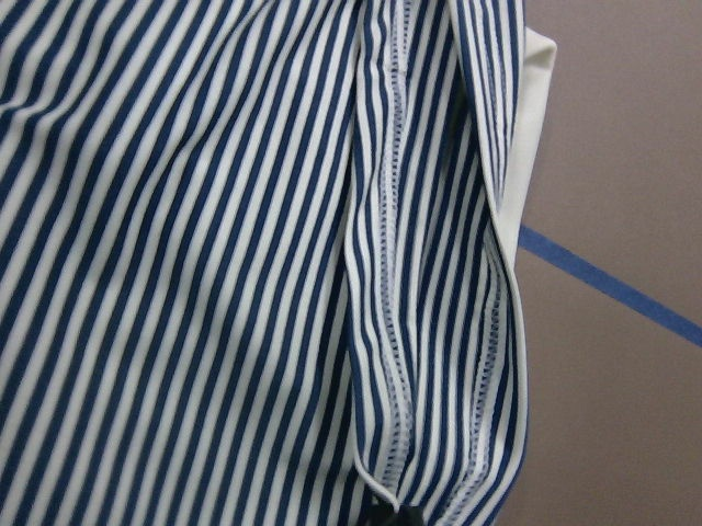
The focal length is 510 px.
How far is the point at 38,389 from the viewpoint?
138mm

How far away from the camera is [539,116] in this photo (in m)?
0.21

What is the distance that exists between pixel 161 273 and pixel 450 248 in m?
0.10

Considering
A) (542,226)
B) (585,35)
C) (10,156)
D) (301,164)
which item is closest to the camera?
(10,156)

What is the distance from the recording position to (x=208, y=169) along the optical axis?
0.16 m

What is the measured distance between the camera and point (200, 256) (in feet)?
0.51

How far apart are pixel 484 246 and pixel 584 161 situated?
0.09m

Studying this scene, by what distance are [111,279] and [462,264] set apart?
0.12m

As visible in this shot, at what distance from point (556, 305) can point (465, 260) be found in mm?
58

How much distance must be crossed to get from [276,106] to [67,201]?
0.231ft

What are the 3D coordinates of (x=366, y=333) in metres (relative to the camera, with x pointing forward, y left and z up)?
(0.167, -0.005, -0.024)

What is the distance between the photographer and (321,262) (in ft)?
0.56

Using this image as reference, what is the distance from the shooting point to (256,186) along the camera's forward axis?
163 millimetres

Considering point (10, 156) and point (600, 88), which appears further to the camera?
point (600, 88)

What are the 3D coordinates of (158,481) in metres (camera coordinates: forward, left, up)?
(0.147, 0.056, -0.064)

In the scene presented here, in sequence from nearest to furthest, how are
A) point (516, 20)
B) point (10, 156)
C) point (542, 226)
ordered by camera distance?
point (10, 156), point (516, 20), point (542, 226)

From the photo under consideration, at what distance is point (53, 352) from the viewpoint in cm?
14.0

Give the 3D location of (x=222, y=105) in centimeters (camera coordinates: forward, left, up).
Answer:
(16.1, 4.1, 4.9)

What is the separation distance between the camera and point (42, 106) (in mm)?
144

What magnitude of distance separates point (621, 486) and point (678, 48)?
0.23 meters

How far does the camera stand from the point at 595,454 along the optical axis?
0.711 ft

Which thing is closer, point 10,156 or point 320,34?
point 10,156

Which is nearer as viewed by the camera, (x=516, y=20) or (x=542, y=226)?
(x=516, y=20)
